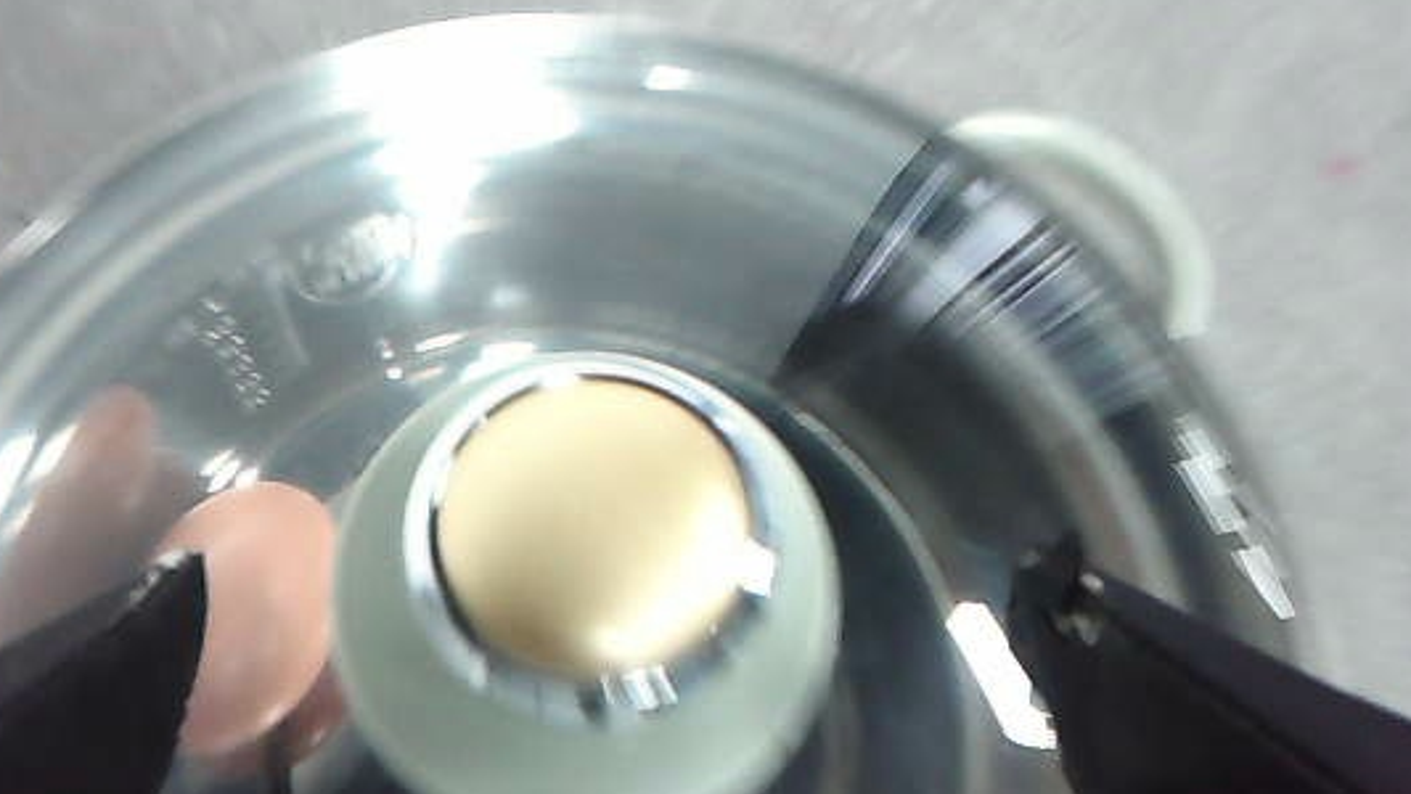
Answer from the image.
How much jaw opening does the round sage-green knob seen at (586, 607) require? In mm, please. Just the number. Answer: 41
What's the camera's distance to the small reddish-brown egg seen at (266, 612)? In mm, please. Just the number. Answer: 263
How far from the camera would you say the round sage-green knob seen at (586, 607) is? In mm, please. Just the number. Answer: 153
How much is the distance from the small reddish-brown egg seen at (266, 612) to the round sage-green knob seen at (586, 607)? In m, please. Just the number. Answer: 0.134
